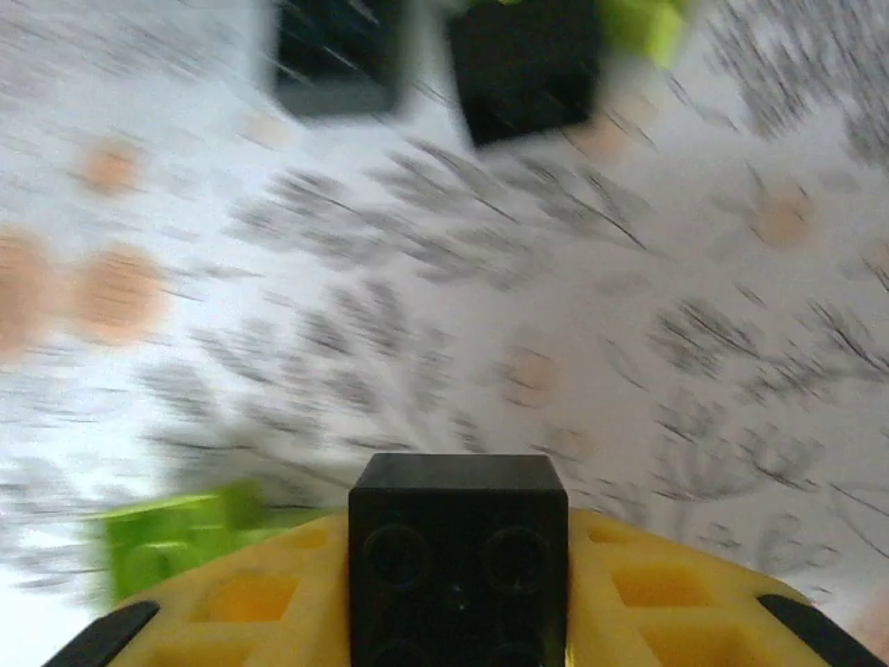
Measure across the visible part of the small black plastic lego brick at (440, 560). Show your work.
Real span ~ 3.0 cm
Opposite edges: (349, 560), (567, 560)
Span in the image = 567 - 349 = 218 px
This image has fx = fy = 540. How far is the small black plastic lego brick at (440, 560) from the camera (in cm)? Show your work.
Distance from the camera = focal length * real span / span in the image = 540 * 3.0 / 218 = 7.4 cm
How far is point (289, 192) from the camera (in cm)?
14.7
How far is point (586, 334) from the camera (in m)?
0.130
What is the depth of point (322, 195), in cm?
14.5
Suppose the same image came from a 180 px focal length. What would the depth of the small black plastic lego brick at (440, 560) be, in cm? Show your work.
Distance from the camera = focal length * real span / span in the image = 180 * 3.0 / 218 = 2.5 cm
